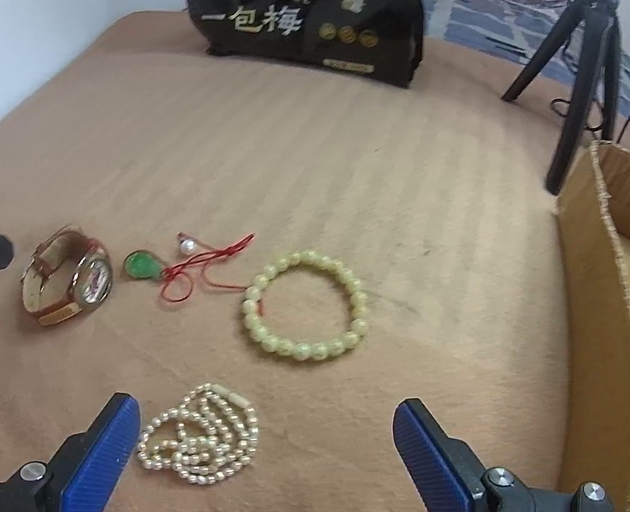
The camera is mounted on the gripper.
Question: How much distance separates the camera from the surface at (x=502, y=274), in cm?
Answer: 19.0 cm

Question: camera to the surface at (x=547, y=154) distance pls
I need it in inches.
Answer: 10.4 in

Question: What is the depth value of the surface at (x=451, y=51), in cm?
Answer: 36.9 cm

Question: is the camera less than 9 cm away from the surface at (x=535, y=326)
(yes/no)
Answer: no

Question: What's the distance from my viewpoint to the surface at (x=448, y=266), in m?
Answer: 0.193 m

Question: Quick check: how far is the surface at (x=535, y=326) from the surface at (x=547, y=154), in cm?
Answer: 17.8 cm

